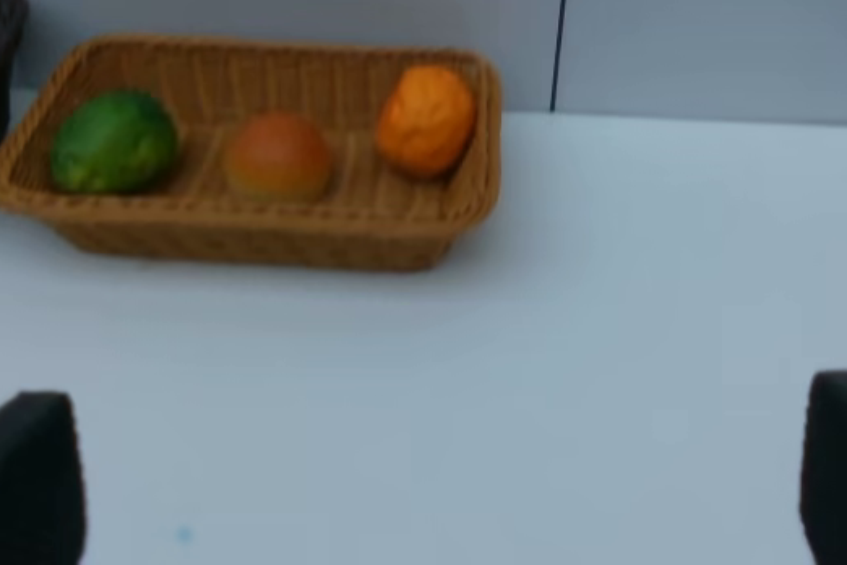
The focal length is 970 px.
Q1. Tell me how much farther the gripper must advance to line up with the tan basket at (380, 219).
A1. about 39.7 centimetres

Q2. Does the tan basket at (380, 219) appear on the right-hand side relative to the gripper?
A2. no

